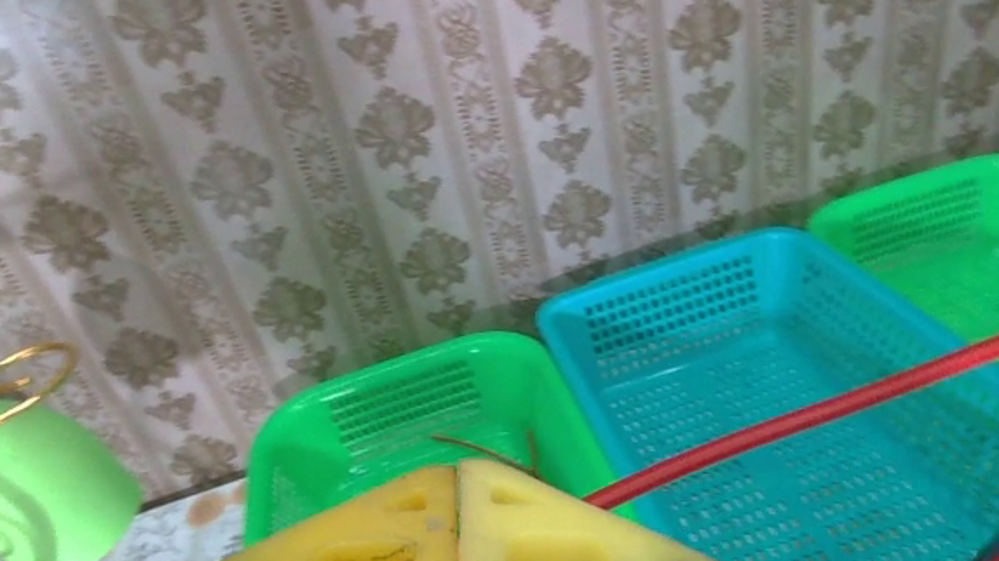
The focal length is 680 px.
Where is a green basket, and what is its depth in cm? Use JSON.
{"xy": [358, 431], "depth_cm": 63.1}
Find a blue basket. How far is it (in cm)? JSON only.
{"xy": [849, 527], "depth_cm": 48.5}
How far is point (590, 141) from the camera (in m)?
0.61
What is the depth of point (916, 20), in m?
0.63
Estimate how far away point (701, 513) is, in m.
0.52
